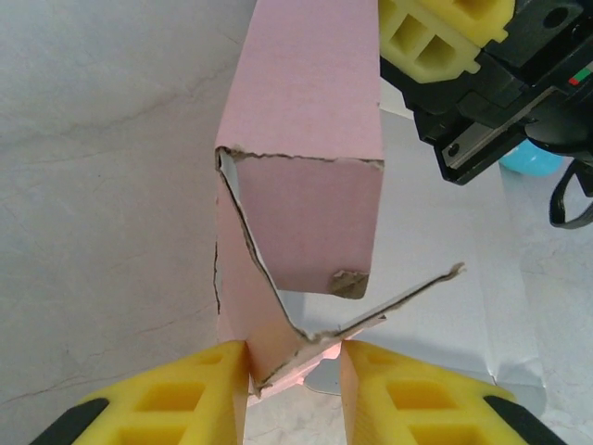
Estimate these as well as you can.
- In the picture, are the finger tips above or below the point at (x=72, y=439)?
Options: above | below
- above
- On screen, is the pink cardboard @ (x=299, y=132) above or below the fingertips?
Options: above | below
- above
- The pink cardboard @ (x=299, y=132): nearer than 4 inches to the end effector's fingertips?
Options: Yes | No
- Yes
